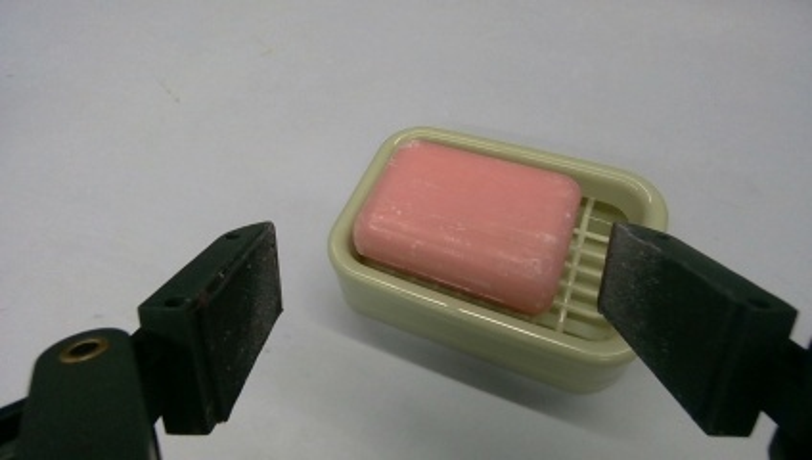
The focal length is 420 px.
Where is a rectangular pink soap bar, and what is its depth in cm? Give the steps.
Pixel: (466, 219)
Edge pixels: (376, 188), (565, 251)
Apparent span = sqrt((565 - 376)**2 + (251 - 188)**2) = 199 px
Actual span ~ 7.3 cm
Distance = focal length * actual span / apparent span = 420 * 7.3 / 199 = 15.4 cm
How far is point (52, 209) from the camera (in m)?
0.240
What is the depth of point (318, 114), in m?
0.257
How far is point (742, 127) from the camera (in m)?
0.217
